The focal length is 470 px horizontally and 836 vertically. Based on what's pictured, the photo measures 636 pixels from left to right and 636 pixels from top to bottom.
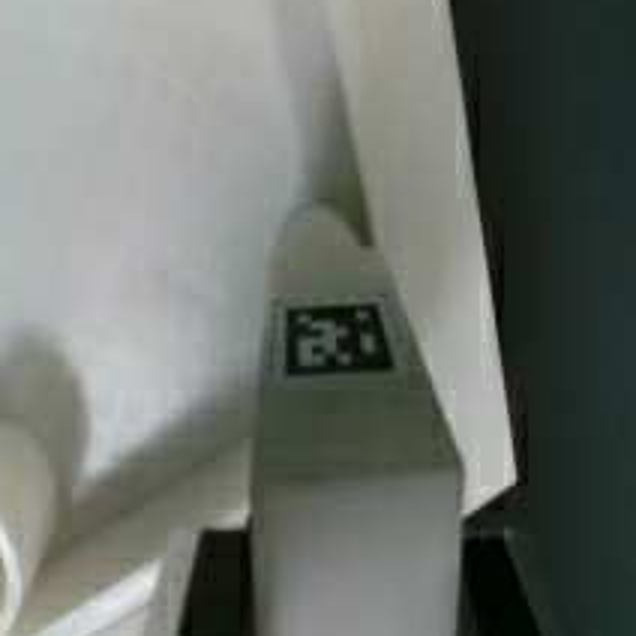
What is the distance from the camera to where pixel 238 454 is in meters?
0.160

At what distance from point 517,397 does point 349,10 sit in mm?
102

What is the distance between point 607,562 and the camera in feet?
0.616

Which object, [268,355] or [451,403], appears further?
[451,403]

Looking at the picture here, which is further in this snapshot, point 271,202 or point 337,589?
point 271,202

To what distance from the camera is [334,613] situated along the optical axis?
63 millimetres

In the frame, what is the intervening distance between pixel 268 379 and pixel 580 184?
0.426 feet

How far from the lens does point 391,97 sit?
12.1 cm

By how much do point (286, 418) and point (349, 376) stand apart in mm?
12

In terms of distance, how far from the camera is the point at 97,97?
0.143m

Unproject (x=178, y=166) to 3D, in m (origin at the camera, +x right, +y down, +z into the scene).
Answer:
(-0.044, -0.027, 0.148)

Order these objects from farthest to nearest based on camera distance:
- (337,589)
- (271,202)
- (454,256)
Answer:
(271,202)
(454,256)
(337,589)

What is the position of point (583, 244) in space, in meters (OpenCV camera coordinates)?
(0.090, -0.014, 0.162)

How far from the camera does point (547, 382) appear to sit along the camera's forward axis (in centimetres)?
17.1

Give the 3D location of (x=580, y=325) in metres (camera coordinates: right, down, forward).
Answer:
(0.092, 0.001, 0.167)

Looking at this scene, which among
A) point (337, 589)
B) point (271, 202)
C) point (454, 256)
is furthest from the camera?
point (271, 202)

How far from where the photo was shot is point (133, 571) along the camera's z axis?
145 millimetres

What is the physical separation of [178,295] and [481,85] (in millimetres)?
104

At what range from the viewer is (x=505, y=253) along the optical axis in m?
0.161

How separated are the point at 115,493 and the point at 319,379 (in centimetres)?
12.0

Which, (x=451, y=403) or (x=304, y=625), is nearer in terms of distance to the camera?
(x=304, y=625)

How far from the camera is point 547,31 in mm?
148
